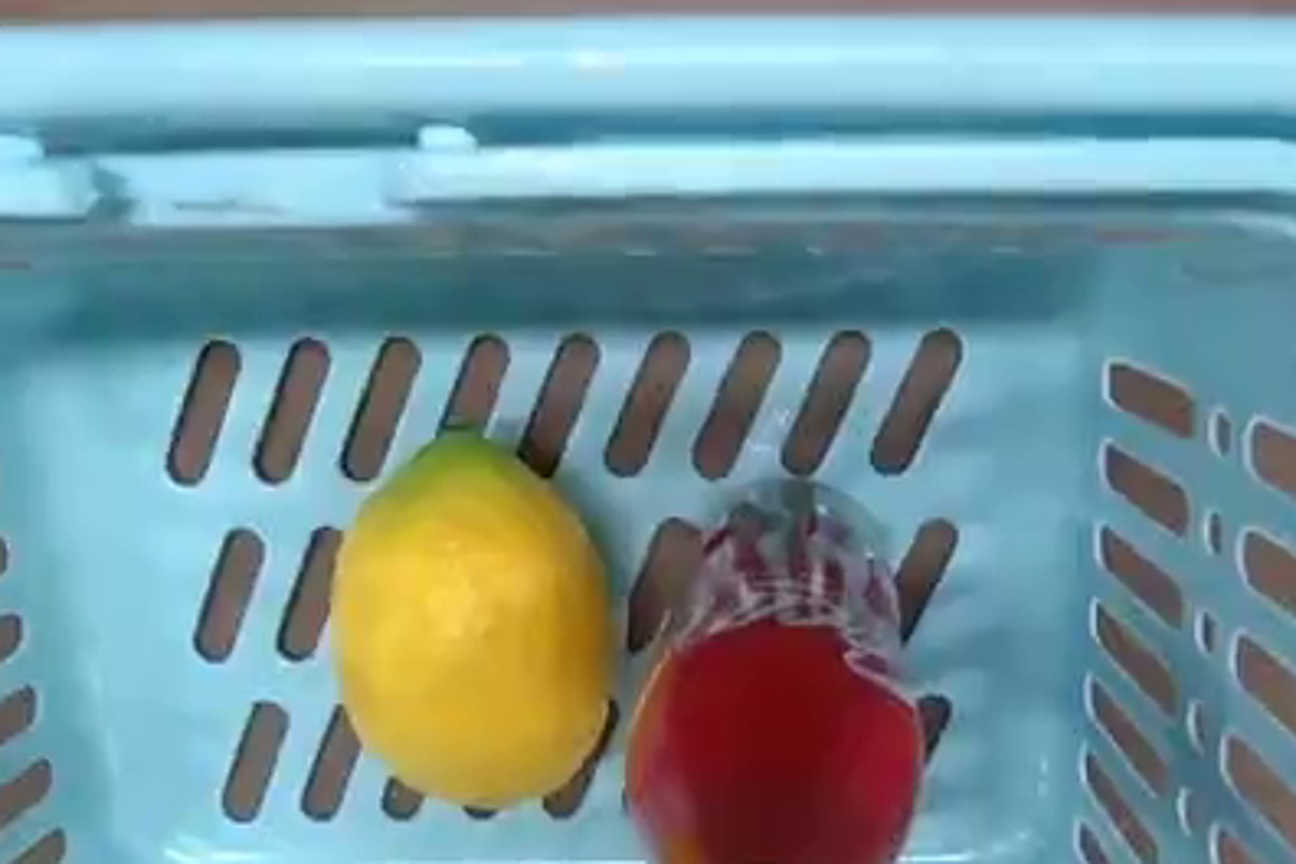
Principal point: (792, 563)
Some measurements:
- pos of the red drink bottle relative to cam, x right, y down, z forward, in cm
= (-0.3, 2.7, 18.8)
